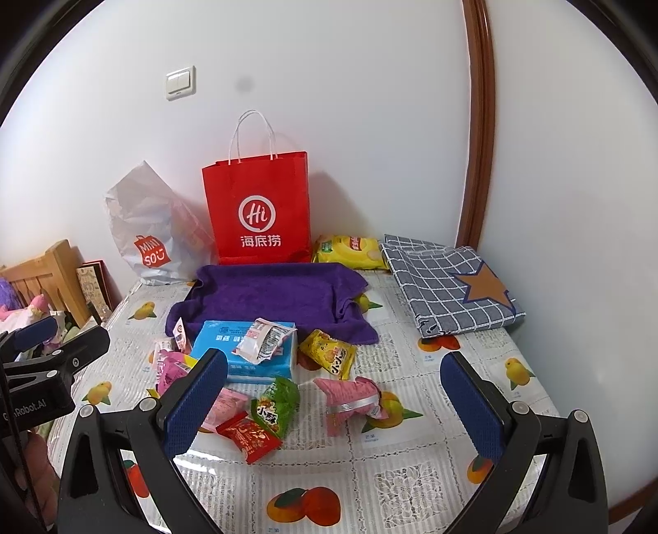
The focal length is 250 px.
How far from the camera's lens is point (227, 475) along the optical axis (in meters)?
0.217

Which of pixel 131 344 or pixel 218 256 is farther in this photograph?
pixel 218 256

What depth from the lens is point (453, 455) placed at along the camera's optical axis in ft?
0.778

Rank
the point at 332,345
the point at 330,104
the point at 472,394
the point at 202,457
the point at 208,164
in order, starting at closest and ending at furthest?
1. the point at 472,394
2. the point at 202,457
3. the point at 332,345
4. the point at 330,104
5. the point at 208,164

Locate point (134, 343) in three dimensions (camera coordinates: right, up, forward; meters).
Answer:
(-0.404, -0.129, 0.382)

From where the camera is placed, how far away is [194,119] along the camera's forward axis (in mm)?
480

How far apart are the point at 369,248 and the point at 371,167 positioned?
0.212 meters

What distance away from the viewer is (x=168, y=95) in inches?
16.63

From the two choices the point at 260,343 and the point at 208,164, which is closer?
the point at 260,343

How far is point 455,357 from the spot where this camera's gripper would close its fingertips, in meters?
0.061

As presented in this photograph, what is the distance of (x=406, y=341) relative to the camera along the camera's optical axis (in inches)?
16.25

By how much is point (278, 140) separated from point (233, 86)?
196 mm

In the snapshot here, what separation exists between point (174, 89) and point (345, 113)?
46.5 cm

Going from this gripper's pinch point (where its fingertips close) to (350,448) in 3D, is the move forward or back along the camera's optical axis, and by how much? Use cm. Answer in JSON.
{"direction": "forward", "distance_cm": 13.1}

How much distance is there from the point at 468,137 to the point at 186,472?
92.6cm

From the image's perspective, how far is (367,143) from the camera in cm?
56.8

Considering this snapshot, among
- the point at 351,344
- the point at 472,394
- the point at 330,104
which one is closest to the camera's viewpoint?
the point at 472,394

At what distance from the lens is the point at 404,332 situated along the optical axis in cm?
43.1

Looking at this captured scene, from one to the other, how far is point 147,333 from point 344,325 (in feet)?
1.322

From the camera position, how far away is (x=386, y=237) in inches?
26.76

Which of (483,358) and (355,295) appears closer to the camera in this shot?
(483,358)

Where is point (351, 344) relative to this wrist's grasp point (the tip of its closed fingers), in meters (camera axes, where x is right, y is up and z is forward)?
(0.028, -0.072, 0.282)

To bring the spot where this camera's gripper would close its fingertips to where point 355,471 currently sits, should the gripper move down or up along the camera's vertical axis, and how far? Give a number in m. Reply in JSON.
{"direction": "down", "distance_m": 0.190}

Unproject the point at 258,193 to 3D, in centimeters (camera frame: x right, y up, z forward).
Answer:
(-15.8, 17.8, 48.9)

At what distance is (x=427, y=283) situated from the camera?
1.721ft

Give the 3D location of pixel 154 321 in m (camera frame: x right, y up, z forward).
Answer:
(-0.387, -0.090, 0.440)

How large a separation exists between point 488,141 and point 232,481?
2.832ft
